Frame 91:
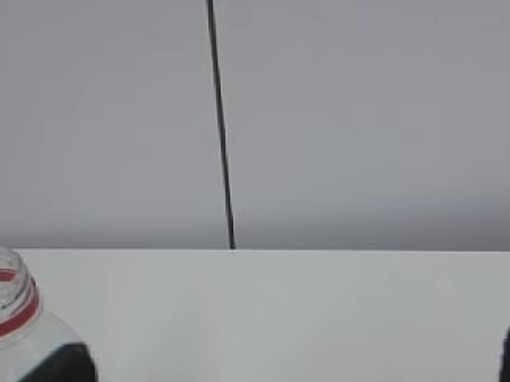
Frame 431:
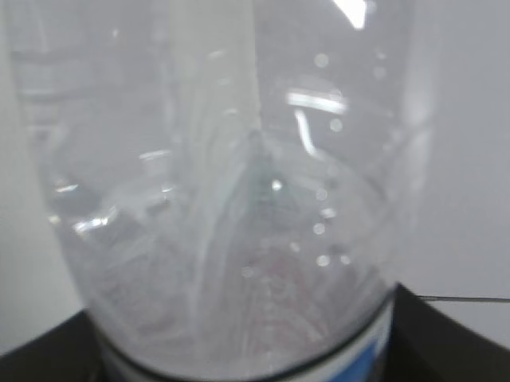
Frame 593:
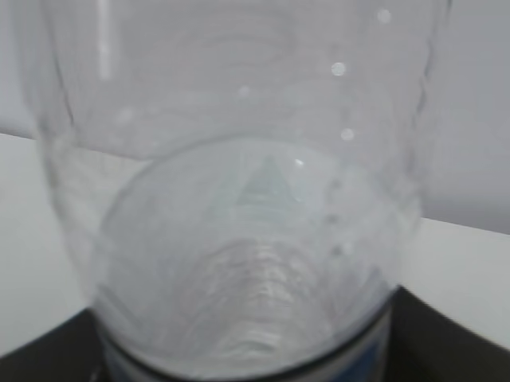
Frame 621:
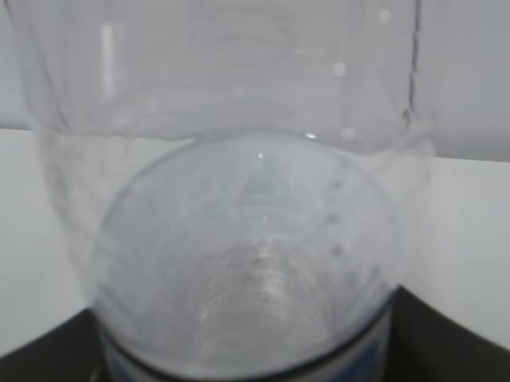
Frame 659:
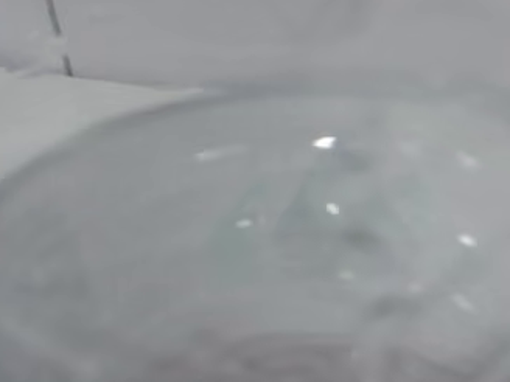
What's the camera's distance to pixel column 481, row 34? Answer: The z-distance from the camera to pixel column 481, row 34 is 370mm.
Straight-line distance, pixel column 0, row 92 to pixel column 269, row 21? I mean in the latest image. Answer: The real-world distance between pixel column 0, row 92 and pixel column 269, row 21 is approximately 196mm.
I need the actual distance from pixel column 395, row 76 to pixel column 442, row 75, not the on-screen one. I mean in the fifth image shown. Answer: Pixel column 395, row 76 and pixel column 442, row 75 sit about 26mm from each other.
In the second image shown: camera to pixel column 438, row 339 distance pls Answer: Judging by eye, pixel column 438, row 339 is 67mm from the camera.
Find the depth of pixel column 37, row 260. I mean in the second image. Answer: Pixel column 37, row 260 has a depth from the camera of 232mm.
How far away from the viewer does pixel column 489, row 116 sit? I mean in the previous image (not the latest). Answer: From the lens, pixel column 489, row 116 is about 330mm away.
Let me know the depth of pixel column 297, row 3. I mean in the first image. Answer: The photo places pixel column 297, row 3 at a depth of 547mm.
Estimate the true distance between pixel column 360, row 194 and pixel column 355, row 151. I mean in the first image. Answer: Pixel column 360, row 194 and pixel column 355, row 151 are 43mm apart.
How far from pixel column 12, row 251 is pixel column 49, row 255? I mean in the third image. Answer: distance from pixel column 49, row 255 to pixel column 12, row 251 is roughly 36mm
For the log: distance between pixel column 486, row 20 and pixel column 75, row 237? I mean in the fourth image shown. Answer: Measured in 3D, the distance from pixel column 486, row 20 to pixel column 75, row 237 is 347mm.
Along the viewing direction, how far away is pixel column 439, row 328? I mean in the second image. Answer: Pixel column 439, row 328 has a depth from the camera of 71mm.
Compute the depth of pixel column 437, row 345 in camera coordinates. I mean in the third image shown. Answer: The camera is separated from pixel column 437, row 345 by 65mm.
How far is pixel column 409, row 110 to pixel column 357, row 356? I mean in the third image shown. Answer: Measured in 3D, the distance from pixel column 409, row 110 to pixel column 357, row 356 is 327mm.
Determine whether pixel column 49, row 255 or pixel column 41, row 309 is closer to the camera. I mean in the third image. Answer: Of pixel column 49, row 255 and pixel column 41, row 309, nearest the camera position is pixel column 41, row 309.
